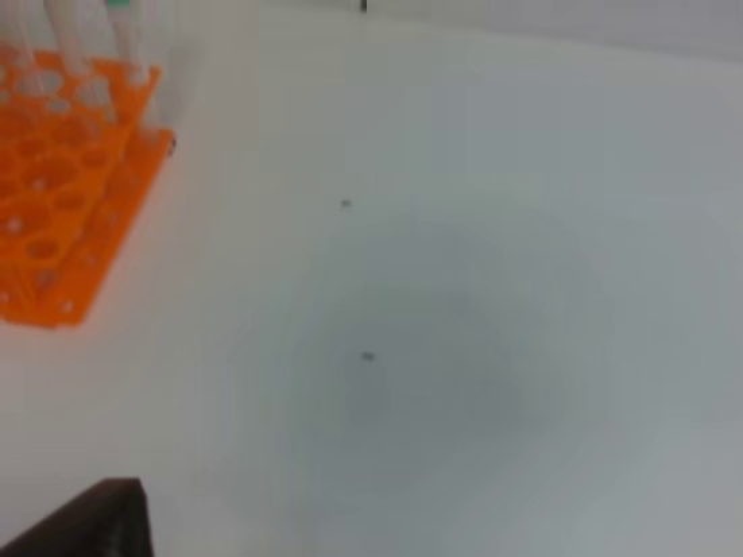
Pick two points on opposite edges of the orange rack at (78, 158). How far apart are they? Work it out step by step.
Real span ≈ 14.2 cm
Opposite edges: (86, 76), (86, 313)
Span in pixels = 313 − 76 = 237 px
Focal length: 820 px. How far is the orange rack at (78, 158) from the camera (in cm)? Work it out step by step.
Distance from the camera = focal length × real span / span in pixels = 820 × 14.2 / 237 = 49.1 cm
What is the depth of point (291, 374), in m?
0.450
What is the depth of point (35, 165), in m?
0.453
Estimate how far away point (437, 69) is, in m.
0.632
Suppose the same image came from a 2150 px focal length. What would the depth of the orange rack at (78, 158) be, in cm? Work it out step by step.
Distance from the camera = focal length × real span / span in pixels = 2150 × 14.2 / 237 = 128.8 cm
